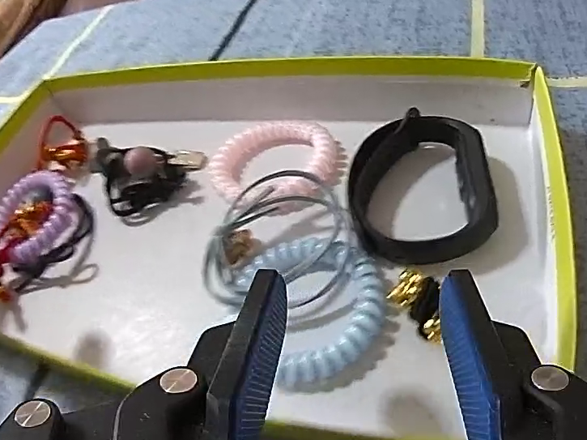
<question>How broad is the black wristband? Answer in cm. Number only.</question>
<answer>5.1</answer>
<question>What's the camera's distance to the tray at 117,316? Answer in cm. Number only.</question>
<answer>16.9</answer>
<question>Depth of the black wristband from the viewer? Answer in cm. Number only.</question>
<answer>19.4</answer>
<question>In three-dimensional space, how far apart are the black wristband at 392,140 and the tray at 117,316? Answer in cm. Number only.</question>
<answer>12.8</answer>
